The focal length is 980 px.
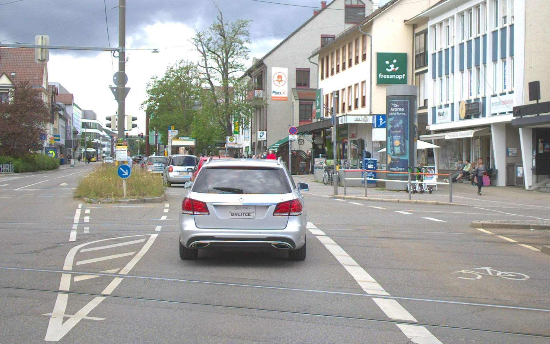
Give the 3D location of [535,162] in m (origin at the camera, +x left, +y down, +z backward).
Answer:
(-12.04, -0.27, -45.09)

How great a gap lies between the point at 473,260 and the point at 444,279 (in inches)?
92.9

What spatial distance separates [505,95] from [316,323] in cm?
4014

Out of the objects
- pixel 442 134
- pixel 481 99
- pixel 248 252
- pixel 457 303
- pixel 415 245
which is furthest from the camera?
pixel 442 134

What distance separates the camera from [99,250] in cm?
1608

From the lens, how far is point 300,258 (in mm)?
13649

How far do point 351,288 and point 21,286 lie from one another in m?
4.02

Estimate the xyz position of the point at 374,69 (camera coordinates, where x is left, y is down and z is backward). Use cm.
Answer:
(-657, -638, -6363)

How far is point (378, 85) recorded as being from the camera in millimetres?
62385

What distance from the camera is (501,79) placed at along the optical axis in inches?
1917

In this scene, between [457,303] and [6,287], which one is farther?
[6,287]

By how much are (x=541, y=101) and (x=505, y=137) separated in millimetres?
3983

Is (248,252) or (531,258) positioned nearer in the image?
(248,252)

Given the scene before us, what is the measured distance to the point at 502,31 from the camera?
48555 mm

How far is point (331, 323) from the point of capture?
9.42 m

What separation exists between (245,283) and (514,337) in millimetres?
4393

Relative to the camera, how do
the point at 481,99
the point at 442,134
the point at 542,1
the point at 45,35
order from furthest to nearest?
the point at 442,134, the point at 481,99, the point at 542,1, the point at 45,35

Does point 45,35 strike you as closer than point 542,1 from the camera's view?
Yes

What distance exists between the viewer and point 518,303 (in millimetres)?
10864

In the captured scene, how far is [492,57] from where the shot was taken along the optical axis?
50.0 meters

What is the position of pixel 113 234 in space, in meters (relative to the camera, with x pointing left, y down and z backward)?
(3.14, 1.28, -19.26)

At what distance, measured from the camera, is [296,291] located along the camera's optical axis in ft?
38.2

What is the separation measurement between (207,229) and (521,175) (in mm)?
38177
